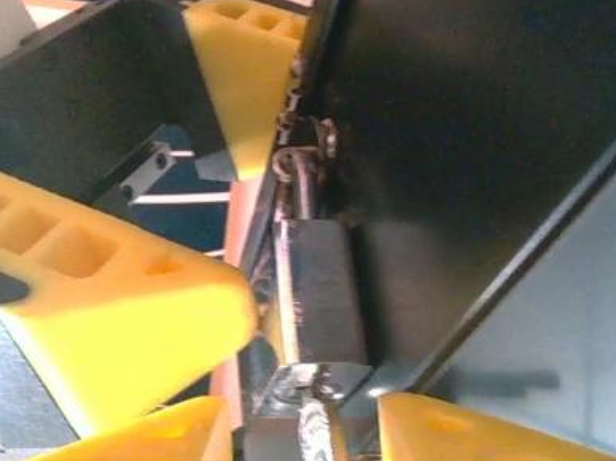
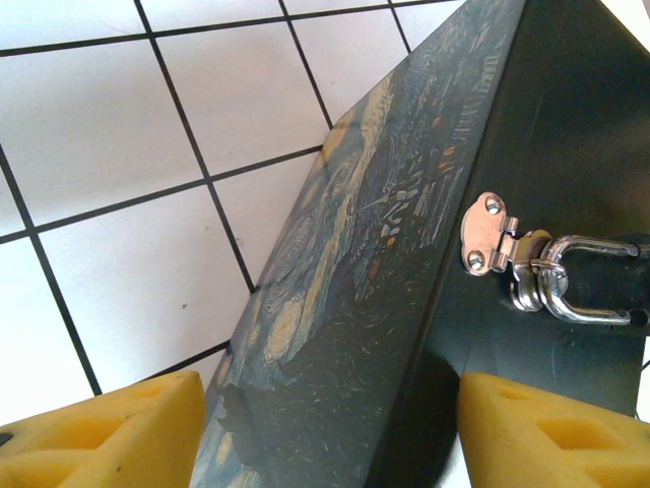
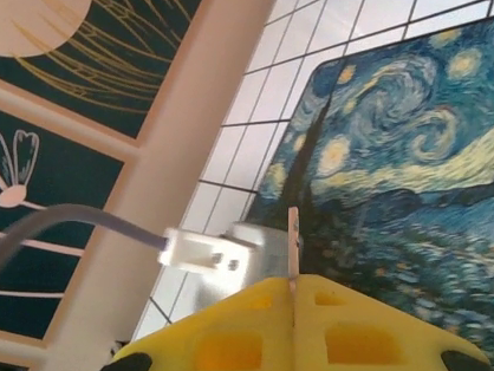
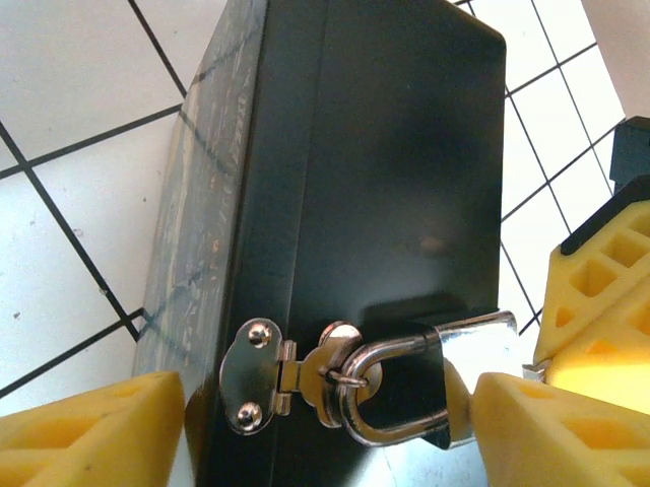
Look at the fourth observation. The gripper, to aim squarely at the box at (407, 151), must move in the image up.
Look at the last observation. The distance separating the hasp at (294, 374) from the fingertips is 0.5 in.
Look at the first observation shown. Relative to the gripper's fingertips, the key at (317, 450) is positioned 0.1 in to the right, 0.5 in down and 0.2 in forward.
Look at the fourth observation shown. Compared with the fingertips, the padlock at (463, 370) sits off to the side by 1.3 in to the right.
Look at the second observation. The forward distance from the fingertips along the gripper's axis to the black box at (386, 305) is 0.9 in.
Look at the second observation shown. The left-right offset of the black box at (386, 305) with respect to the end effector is 0.6 in to the right.
